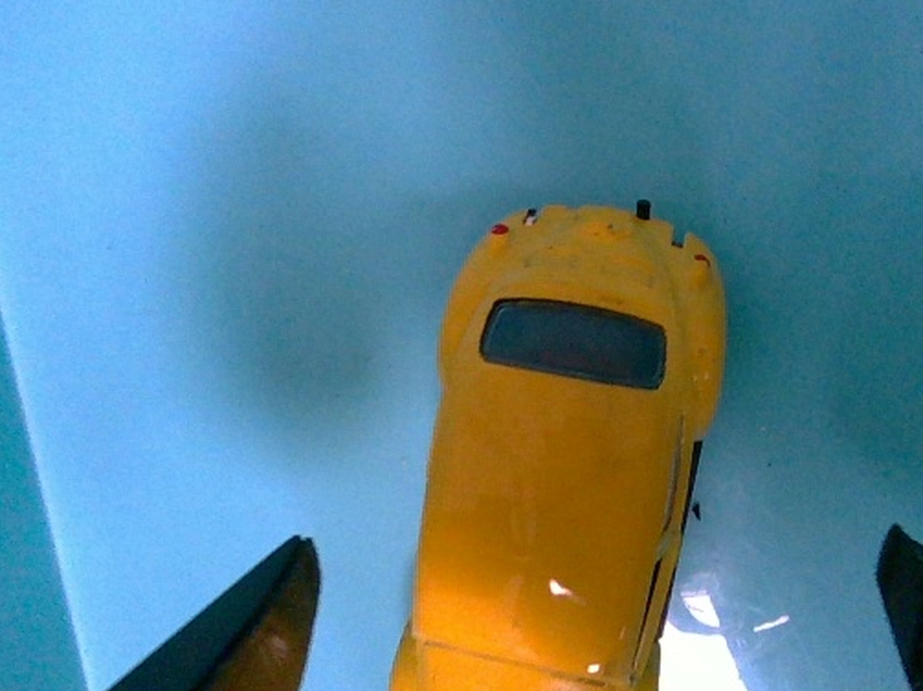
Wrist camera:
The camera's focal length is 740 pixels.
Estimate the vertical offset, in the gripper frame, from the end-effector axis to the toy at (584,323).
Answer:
2.6 cm up
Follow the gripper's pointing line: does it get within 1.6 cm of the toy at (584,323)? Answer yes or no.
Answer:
no
